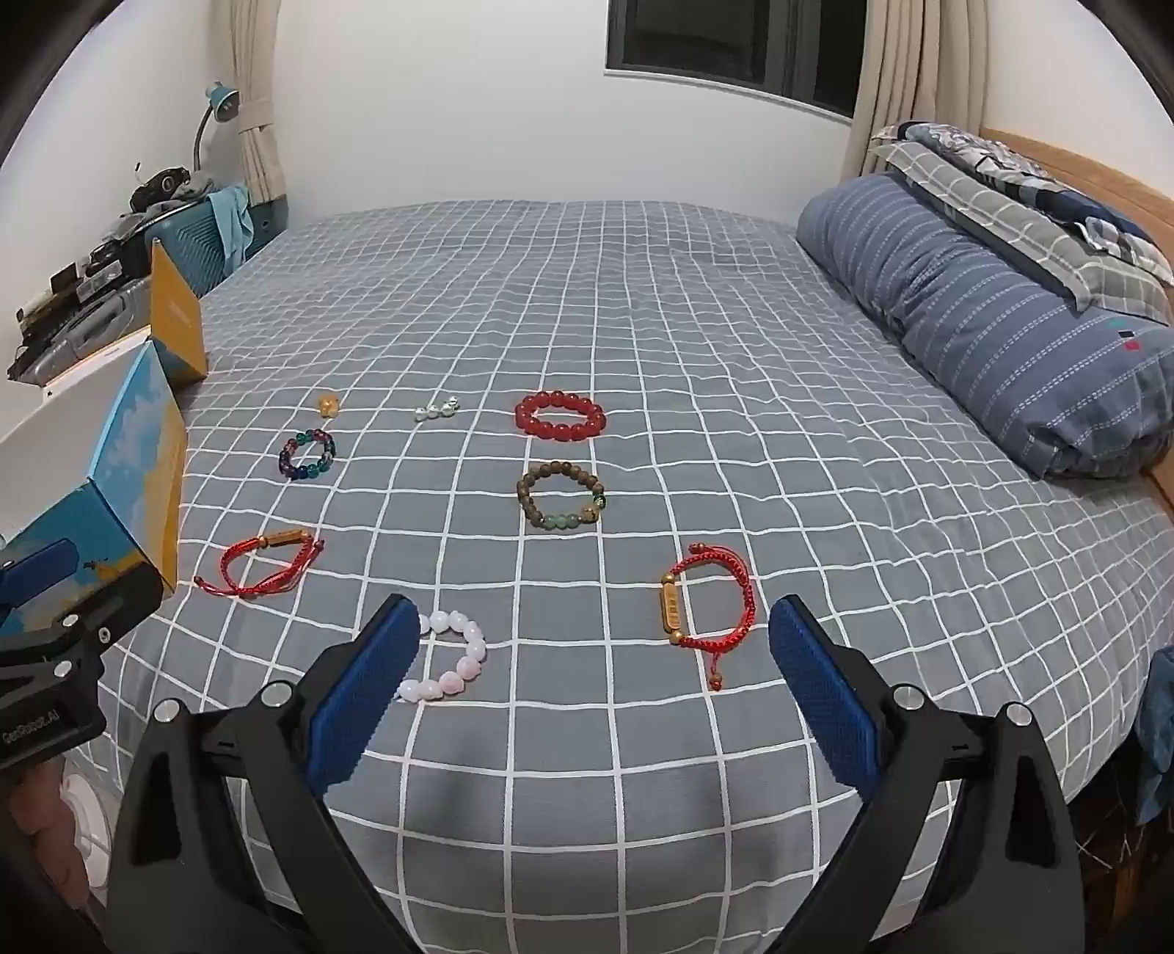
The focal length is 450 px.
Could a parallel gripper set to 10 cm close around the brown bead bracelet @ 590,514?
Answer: Yes
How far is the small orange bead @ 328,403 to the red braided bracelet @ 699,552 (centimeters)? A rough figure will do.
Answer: 36 cm
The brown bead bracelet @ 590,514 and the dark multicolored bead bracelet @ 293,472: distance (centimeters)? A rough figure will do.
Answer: 24 cm
